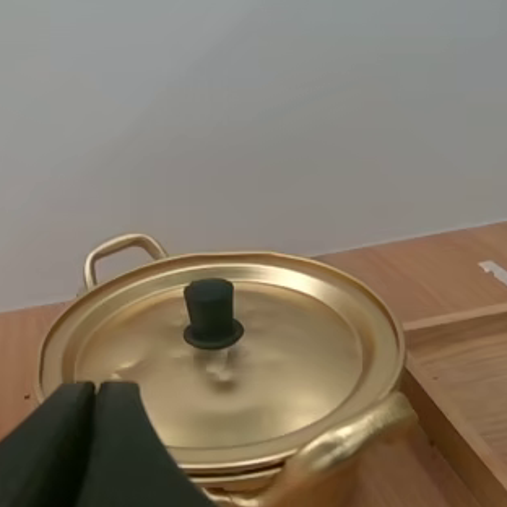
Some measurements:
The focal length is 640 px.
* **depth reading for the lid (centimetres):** 29.1
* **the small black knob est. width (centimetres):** 2.0
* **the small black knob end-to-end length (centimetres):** 3.2
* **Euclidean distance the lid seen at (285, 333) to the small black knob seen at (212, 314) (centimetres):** 3.7
